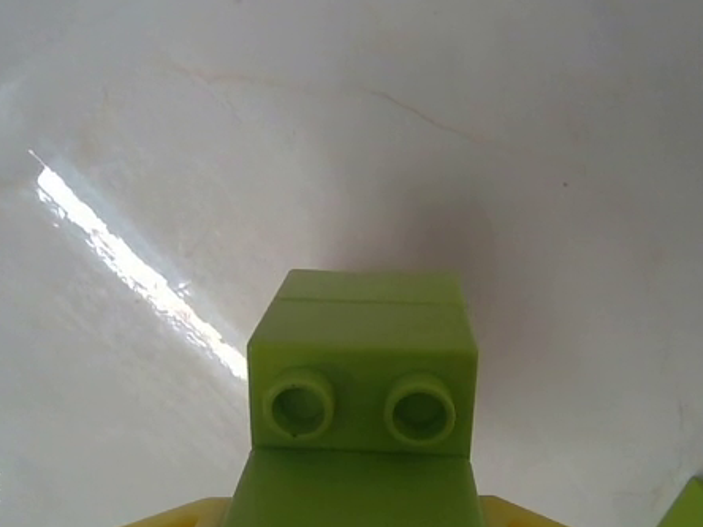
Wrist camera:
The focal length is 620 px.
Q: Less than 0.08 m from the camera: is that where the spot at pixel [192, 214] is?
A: no
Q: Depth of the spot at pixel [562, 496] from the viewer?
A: around 0.172 m
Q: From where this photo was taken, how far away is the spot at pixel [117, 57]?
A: around 0.149 m
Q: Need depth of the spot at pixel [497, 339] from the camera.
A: around 0.161 m
